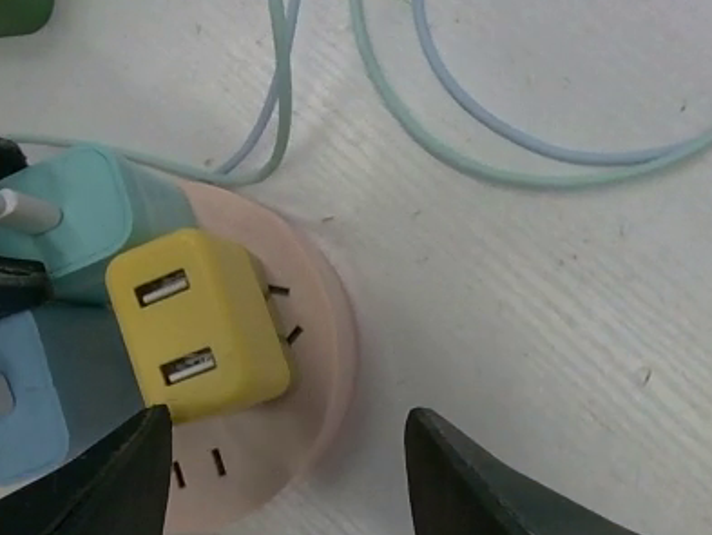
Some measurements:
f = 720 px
Side of the yellow cube socket at x=189, y=292 with respect to the end effector: left or right?
left
Which direction and how far sideways to align the fingertips with the teal plug at x=116, y=205? [cm]
left by 3.8
